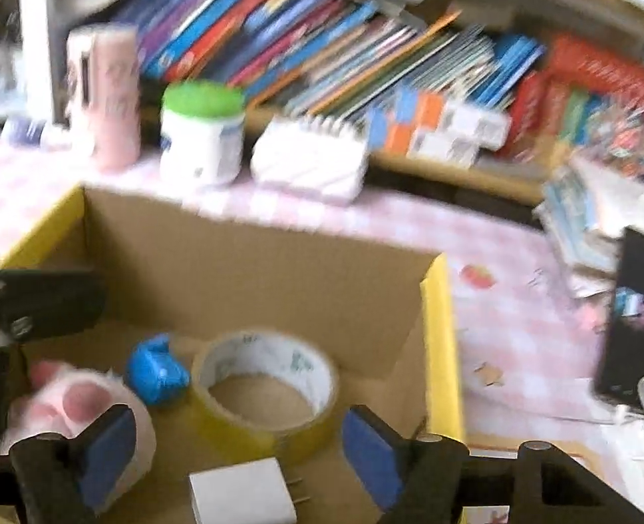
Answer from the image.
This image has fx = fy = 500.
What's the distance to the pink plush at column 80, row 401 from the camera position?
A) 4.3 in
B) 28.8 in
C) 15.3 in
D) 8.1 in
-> D
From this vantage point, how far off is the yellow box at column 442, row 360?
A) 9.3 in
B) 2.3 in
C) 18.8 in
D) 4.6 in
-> A
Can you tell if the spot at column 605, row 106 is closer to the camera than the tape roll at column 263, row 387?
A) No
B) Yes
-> A
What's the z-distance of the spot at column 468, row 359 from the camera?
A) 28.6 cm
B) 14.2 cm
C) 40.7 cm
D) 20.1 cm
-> C
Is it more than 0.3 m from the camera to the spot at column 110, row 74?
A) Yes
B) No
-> A
